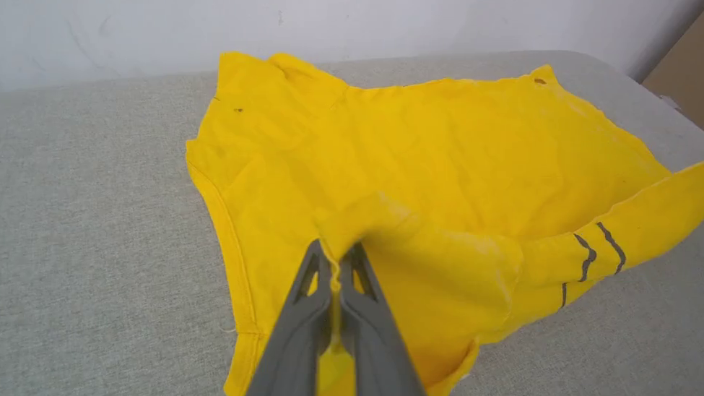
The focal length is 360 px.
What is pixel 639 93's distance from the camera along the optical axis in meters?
0.514

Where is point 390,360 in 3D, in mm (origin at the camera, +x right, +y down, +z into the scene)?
(7, 29, 64)

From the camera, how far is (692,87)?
2.910 ft

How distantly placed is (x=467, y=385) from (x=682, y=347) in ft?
0.620

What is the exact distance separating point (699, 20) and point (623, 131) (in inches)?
30.49

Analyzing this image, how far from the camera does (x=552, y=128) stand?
1.263 ft

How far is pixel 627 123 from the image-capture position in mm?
452

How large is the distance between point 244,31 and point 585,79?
502 mm

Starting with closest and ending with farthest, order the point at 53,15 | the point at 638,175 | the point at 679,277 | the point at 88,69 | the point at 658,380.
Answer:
the point at 658,380, the point at 679,277, the point at 638,175, the point at 53,15, the point at 88,69

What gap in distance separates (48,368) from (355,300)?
20.4 centimetres

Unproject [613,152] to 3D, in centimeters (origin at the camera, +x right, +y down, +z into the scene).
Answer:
(27.8, -4.8, 37.7)

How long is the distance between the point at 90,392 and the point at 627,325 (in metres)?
0.354

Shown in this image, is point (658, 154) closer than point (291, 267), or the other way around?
point (291, 267)

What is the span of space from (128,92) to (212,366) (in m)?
0.293

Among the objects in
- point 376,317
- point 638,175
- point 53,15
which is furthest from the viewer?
point 53,15

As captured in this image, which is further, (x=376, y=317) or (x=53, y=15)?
(x=53, y=15)

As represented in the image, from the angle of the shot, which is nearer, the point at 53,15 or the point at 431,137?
the point at 431,137

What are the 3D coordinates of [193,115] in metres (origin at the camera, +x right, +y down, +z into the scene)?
(-0.150, -0.078, 0.334)

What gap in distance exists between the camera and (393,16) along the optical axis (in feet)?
1.901

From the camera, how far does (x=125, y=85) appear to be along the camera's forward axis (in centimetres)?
36.1

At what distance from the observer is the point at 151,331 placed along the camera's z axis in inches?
7.90

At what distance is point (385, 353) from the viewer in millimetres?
65

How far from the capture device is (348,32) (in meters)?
0.569
